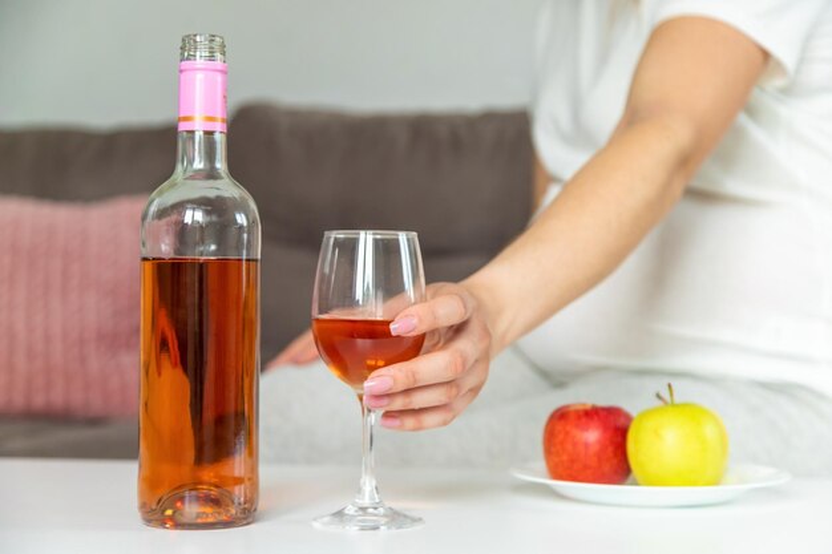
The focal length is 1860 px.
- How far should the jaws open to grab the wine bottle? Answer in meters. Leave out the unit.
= 0.07
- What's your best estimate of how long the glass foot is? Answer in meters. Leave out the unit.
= 0.07
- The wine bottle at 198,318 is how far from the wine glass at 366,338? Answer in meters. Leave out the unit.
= 0.11
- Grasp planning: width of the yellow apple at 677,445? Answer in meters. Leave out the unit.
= 0.07
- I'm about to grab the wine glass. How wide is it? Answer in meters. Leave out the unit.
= 0.07
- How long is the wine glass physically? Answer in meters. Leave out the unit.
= 0.19
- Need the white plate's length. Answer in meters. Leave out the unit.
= 0.19
